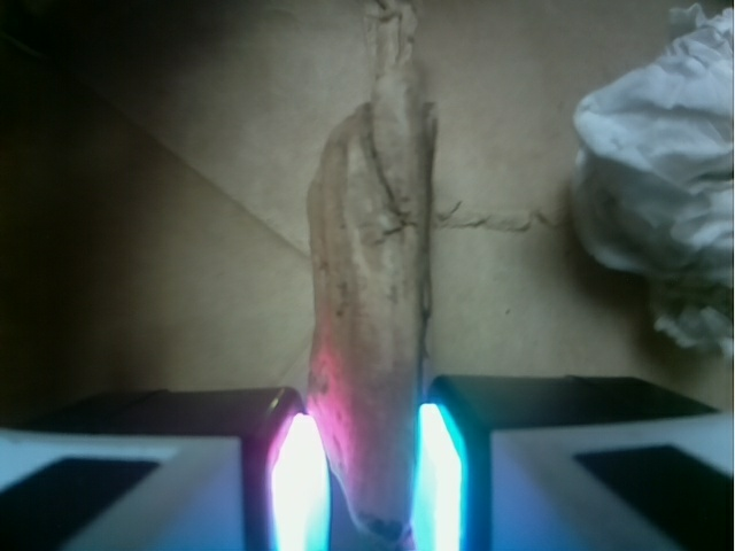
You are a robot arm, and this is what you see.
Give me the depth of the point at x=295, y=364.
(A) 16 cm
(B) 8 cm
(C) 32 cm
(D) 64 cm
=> (B) 8 cm
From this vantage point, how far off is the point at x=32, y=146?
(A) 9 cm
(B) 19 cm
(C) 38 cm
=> (A) 9 cm
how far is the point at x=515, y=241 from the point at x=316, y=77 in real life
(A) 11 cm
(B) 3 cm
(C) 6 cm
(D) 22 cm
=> (C) 6 cm
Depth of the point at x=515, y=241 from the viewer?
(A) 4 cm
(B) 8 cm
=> (B) 8 cm
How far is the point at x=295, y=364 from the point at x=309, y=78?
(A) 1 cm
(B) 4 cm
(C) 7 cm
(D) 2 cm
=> (C) 7 cm
